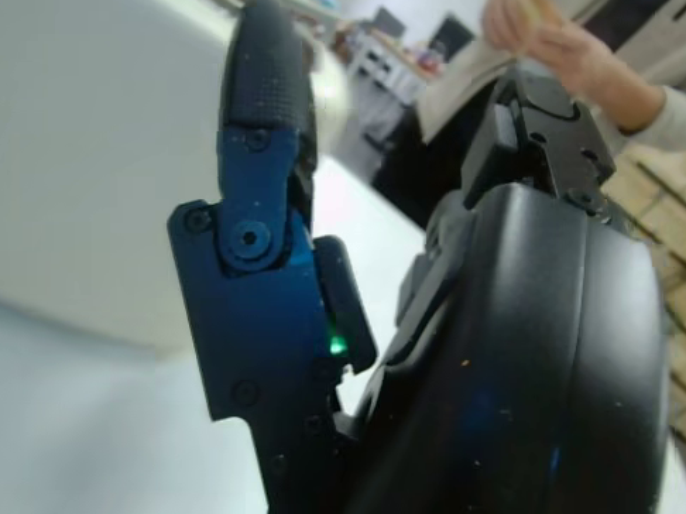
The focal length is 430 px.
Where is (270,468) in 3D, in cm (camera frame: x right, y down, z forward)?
(-1.1, 3.3, 6.6)

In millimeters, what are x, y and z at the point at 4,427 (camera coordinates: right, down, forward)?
(-121, 61, 154)

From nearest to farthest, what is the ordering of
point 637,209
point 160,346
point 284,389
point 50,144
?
1. point 284,389
2. point 50,144
3. point 160,346
4. point 637,209

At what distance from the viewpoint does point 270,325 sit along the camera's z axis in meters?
0.070

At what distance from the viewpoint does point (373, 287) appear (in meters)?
0.421

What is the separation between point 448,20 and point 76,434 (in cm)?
366.2

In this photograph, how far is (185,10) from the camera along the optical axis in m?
0.129

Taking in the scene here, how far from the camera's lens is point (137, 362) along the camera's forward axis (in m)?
0.210

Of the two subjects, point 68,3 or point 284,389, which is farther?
point 68,3

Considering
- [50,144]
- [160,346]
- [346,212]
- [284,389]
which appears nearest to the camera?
[284,389]

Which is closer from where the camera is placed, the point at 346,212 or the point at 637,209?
the point at 346,212

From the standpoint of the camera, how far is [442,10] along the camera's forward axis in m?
3.241

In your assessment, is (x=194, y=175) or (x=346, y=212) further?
(x=346, y=212)

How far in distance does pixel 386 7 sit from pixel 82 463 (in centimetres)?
383.2

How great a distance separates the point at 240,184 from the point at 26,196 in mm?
124

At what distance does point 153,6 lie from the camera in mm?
125

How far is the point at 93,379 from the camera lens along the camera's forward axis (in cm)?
19.0

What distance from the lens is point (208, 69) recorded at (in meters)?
0.135

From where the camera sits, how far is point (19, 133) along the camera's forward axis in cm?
14.2

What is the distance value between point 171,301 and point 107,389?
4.8 centimetres

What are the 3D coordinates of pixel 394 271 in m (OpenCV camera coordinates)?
(0.059, 0.017, 0.480)

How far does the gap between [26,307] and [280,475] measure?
165 mm
